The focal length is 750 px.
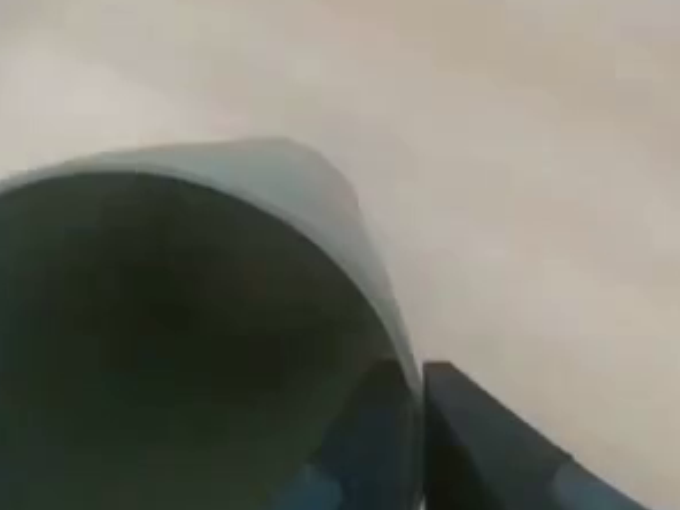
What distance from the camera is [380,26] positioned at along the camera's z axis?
256 mm

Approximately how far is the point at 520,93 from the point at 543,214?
4.2 centimetres

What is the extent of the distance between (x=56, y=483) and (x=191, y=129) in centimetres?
14.5

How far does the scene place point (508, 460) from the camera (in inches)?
2.93

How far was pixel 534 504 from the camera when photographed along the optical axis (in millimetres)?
66

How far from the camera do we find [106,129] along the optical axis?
255 millimetres

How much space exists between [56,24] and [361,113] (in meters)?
0.112

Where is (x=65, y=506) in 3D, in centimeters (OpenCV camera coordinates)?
(-4.8, 4.4, 13.2)

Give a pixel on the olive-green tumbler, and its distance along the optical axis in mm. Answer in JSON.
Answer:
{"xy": [118, 352], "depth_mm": 165}

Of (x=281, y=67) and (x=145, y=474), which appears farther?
(x=281, y=67)

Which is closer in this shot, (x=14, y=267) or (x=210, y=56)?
(x=14, y=267)

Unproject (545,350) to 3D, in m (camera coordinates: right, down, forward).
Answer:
(0.064, 0.030, 0.232)

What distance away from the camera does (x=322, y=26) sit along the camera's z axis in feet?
0.843

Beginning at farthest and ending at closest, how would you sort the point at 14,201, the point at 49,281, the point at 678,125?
the point at 678,125 > the point at 49,281 > the point at 14,201

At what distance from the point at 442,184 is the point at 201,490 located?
0.134 m

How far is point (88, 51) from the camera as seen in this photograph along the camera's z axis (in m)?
0.261

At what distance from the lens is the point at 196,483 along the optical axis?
148mm

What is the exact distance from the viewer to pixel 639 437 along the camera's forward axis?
225 millimetres
